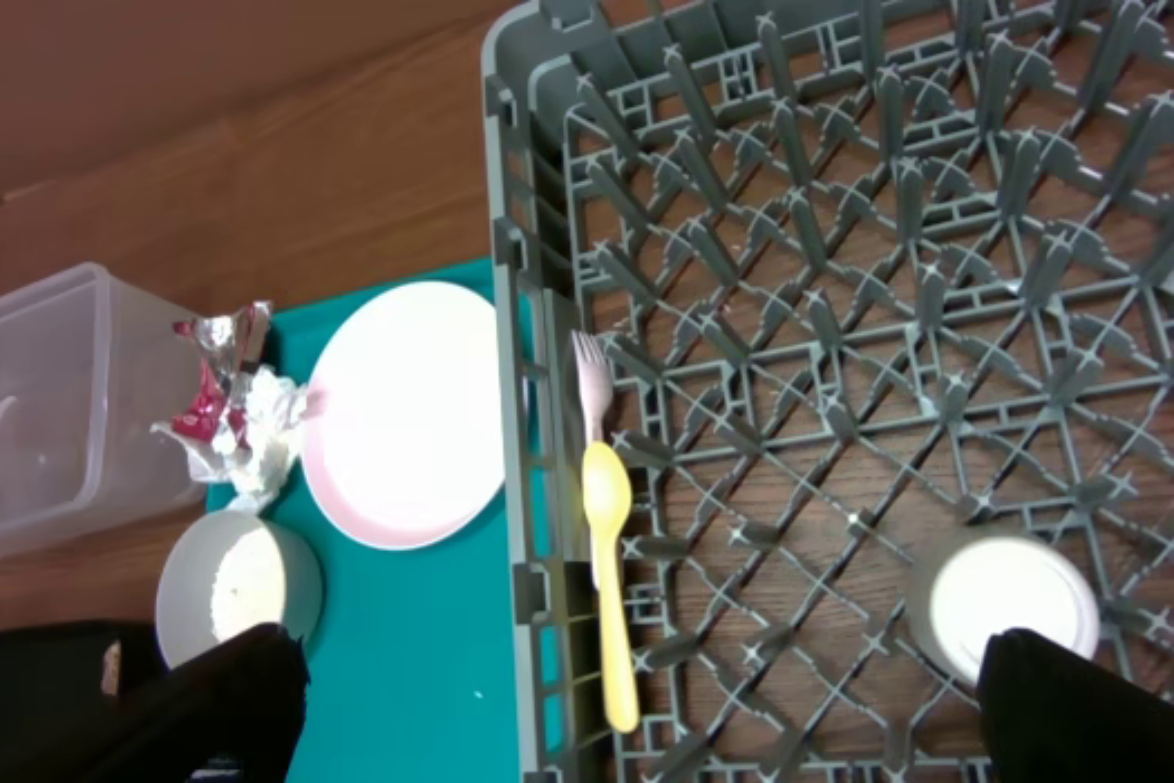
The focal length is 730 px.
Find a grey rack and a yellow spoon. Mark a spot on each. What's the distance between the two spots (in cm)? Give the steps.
Grey rack: at (942, 236), depth ≈ 40.5 cm
Yellow spoon: at (604, 473), depth ≈ 40.1 cm
Offset across the image ≈ 23.1 cm
Depth offset = 40.5 − 40.1 = 0.4 cm
Distance = √(offset across the image² + depth offset²) = √(23.1² + 0.4²) = 23.1 cm
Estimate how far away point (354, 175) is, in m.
0.595
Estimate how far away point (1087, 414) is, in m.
0.358
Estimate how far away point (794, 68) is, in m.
0.461
